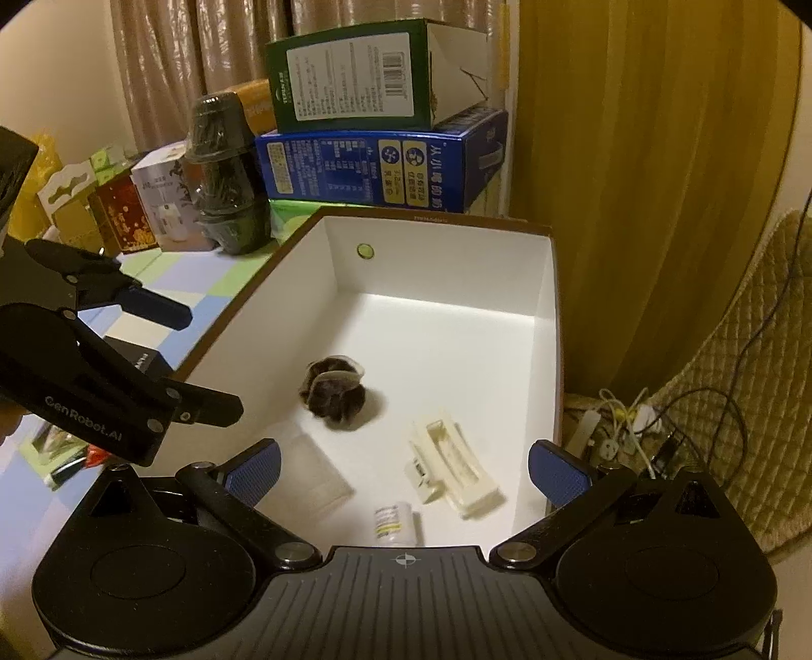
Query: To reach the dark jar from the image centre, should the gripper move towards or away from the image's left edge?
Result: towards
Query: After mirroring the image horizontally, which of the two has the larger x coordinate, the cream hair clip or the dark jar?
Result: the dark jar
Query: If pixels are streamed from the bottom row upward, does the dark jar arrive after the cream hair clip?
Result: yes
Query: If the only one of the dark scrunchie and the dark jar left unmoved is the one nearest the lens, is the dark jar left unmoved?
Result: no
